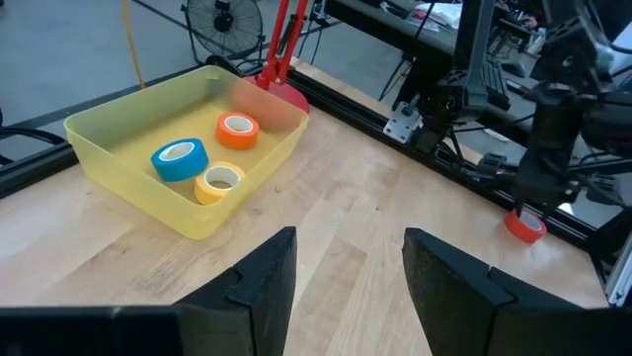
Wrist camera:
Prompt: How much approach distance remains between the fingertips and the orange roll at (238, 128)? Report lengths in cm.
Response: About 39.5 cm, forward only.

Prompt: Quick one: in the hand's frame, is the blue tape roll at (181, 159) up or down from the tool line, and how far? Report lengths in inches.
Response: Move 1.8 in down.

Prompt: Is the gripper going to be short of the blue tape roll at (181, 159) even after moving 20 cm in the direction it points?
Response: yes

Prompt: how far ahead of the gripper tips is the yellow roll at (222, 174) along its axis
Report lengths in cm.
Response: 28.4 cm ahead.

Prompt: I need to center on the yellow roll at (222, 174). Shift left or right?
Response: Going by the photo, left.

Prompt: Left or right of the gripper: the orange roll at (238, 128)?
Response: From what I can see, left.

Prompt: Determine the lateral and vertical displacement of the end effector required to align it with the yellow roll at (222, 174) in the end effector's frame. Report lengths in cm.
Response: Go 13.2 cm to the left and 7.4 cm down.

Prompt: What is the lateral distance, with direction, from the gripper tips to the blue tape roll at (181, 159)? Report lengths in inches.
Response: That's 6.6 in to the left.

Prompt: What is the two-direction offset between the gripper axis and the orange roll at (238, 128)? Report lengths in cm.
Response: To line the gripper up with the orange roll at (238, 128) in its own frame, it should move 13.5 cm to the left and 3.6 cm down.

